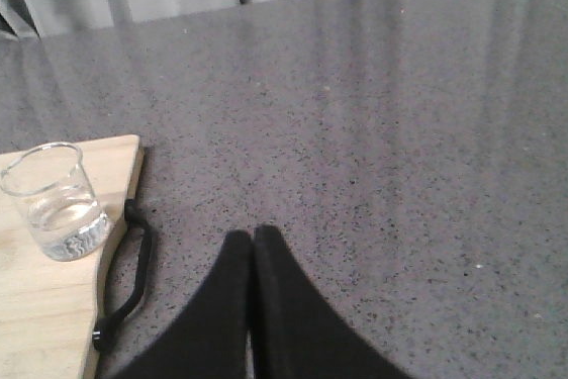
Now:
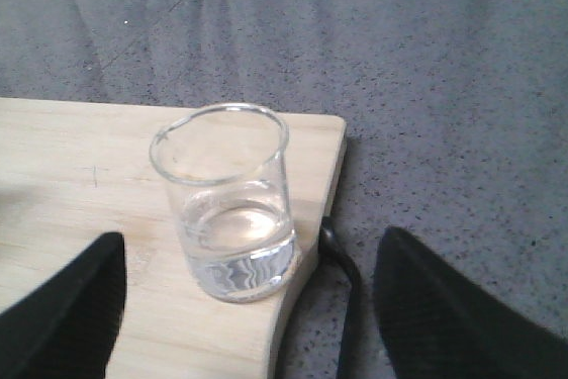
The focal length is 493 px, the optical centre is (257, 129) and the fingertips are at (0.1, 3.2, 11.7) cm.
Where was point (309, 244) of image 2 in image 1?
[117, 217]
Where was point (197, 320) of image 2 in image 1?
[52, 276]
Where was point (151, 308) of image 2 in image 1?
[21, 278]
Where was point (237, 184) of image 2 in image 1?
[58, 189]
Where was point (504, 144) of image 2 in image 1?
[241, 130]
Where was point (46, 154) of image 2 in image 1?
out of view
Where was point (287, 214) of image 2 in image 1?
[95, 202]
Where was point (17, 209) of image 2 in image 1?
out of view
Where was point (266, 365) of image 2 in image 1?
[95, 283]
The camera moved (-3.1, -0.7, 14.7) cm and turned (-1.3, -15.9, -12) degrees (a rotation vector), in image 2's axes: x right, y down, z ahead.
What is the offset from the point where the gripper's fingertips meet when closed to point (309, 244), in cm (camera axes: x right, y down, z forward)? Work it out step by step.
Match in image 1: (117, 217)
Lens distortion: small
Without the rotation = (117, 217) rotated by (1.3, 15.9, 12) degrees = (243, 186)
Shift in x = 243 - 309 = -66 px
Pixels from centre = 243 - 257 = -14 px
Depth = (focal length · move right - pixels from centre · move ahead) / shift = (493 · (-3.1) - (-14) · 14.7) / (-66) = (-1528.3 - (-205.8)) / (-66) = -1322.5 / (-66) = 20.0 cm
Right of the camera = (x - centre x) · depth / focal length = (309 - 257) · 20.0 / 493 = 2.1 cm
Down from the camera = (y - centre y) · depth / focal length = (244 - 129) · 20.0 / 493 = 4.7 cm
From the fingertips = (right, down, depth) - fingertips = (2.1, 4.7, 20.0) - (0.1, 3.2, 11.7) = (2.0, 1.5, 8.3) cm
Between the fingers? no
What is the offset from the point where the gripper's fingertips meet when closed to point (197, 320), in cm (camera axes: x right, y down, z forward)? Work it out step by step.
Match in image 1: (52, 276)
Lens distortion: small
Without the rotation = (52, 276) rotated by (1.3, 15.9, 12) degrees = (177, 225)
Shift in y = 225 - 320 = -95 px
Pixels from centre = 225 - 129 = 96 px
Depth = (focal length · move down - pixels from centre · move ahead) / shift = (493 · (-0.7) - 96 · 14.7) / (-95) = (-345.1 - 1411.2) / (-95) = -1756.3 / (-95) = 18.5 cm
Right of the camera = (x - centre x) · depth / focal length = (197 - 257) · 18.5 / 493 = -2.3 cm
Down from the camera = (y - centre y) · depth / focal length = (320 - 129) · 18.5 / 493 = 7.2 cm
From the fingertips = (right, down, depth) - fingertips = (-2.3, 7.2, 18.5) - (0.1, 3.2, 11.7) = (-2.4, 4.0, 6.8) cm
Between the fingers? no
